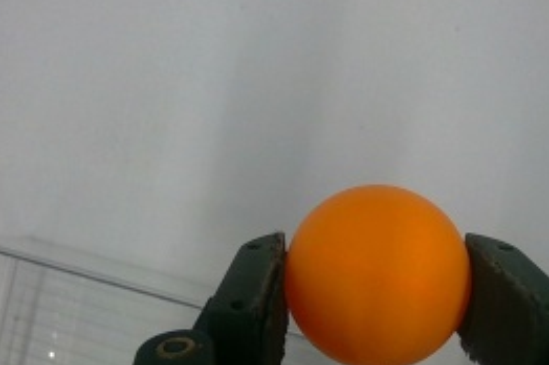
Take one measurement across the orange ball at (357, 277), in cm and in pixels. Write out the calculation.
Actual span ≈ 3.2 cm
Edges: (286, 277), (468, 277)
Apparent span = 468 - 286 = 182 px
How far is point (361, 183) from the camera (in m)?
0.247
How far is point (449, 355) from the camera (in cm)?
23.4
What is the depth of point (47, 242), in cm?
28.4
